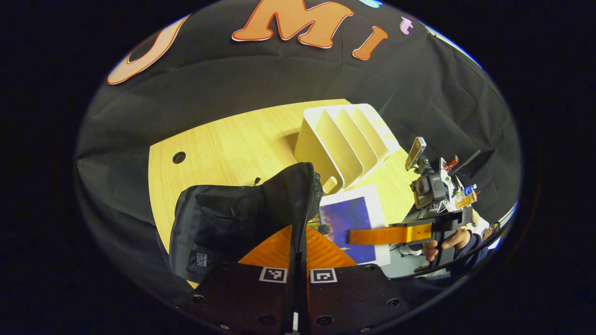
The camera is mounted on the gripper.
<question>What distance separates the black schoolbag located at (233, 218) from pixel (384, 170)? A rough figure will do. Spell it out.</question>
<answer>Sixty-two centimetres.</answer>
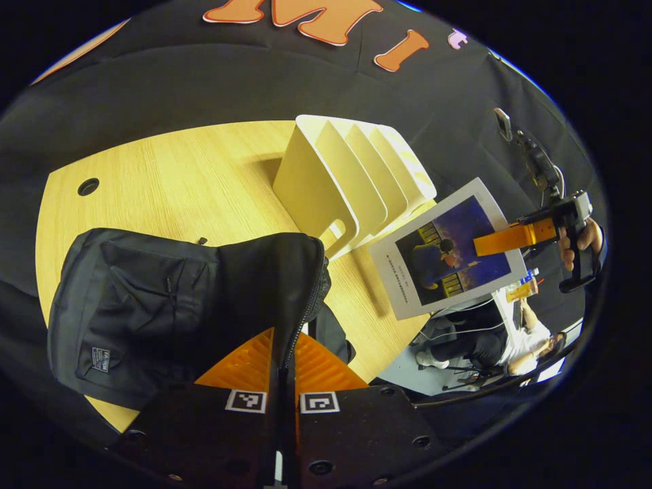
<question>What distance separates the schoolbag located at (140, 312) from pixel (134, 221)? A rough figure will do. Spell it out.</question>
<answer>Nineteen centimetres.</answer>
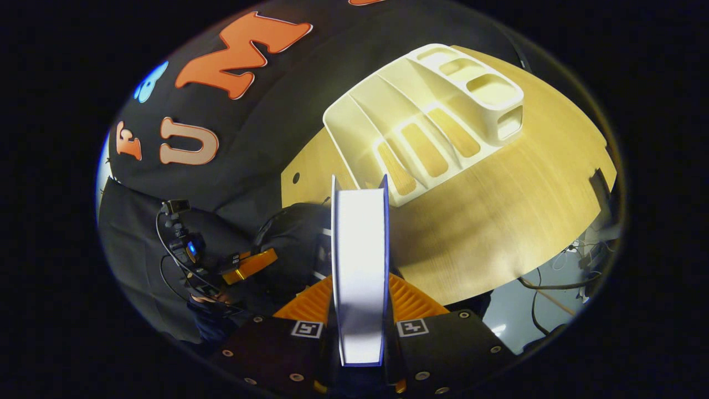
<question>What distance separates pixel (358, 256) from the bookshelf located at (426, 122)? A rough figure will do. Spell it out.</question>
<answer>Forty-one centimetres.</answer>
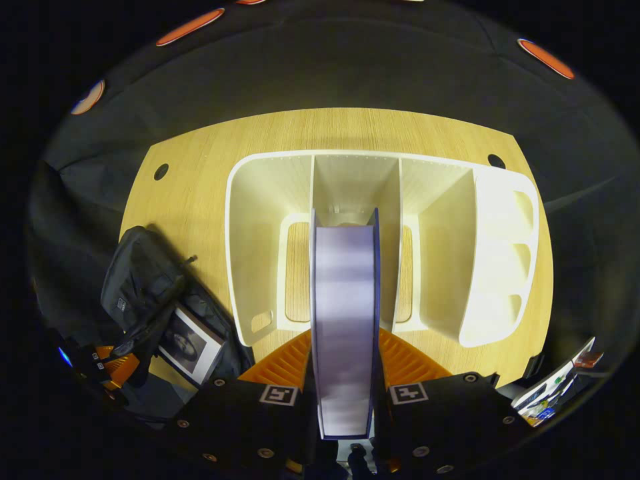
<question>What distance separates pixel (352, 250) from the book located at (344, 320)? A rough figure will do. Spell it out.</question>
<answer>Four centimetres.</answer>
